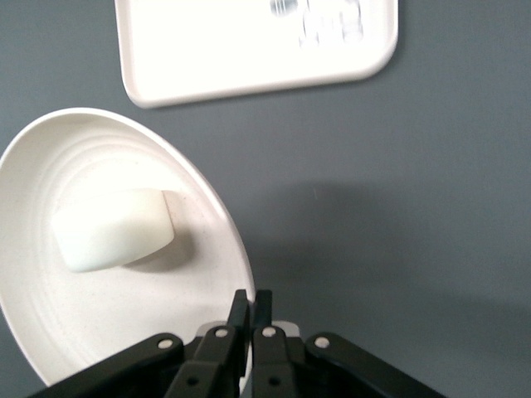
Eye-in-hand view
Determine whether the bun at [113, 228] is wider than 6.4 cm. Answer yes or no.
no

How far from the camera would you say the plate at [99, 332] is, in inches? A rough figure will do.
about 9 in

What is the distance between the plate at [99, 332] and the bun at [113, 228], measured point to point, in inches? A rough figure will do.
about 4 in

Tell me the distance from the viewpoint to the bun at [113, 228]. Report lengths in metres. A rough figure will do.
about 0.16 m

